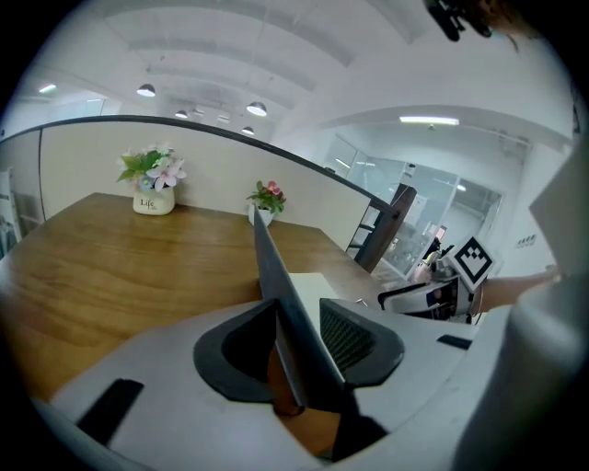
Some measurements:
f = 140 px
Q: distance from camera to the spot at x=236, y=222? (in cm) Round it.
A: 44 cm
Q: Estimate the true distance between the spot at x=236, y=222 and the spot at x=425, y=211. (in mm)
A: 3394 mm
